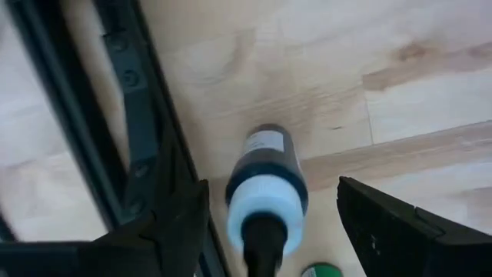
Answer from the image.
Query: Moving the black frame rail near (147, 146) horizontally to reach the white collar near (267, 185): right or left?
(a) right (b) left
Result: a
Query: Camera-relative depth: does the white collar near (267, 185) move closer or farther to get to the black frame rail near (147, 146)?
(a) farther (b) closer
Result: a
